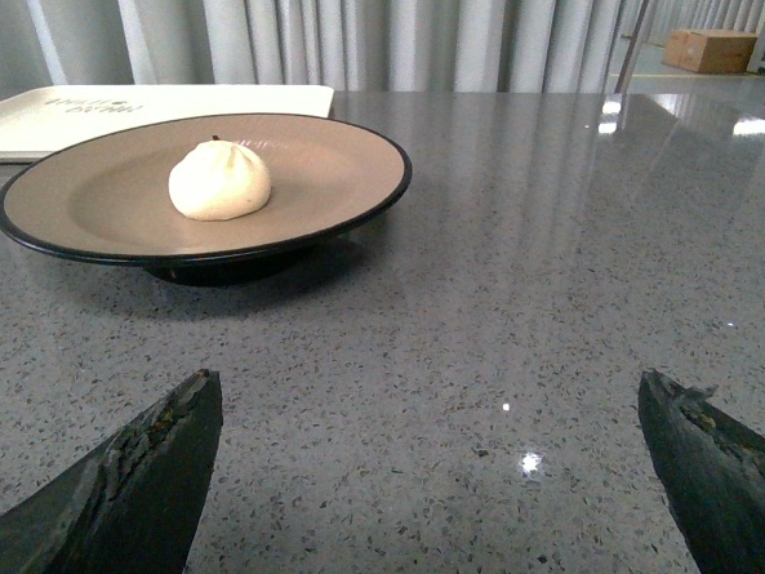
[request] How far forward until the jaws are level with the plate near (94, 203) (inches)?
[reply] 8.1 inches
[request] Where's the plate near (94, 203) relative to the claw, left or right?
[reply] left
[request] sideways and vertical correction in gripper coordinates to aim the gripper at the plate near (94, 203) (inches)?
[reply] 6.9 inches to the left; 1.9 inches down
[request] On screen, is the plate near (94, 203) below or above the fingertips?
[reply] above
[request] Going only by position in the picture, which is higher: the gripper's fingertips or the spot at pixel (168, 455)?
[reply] the gripper's fingertips
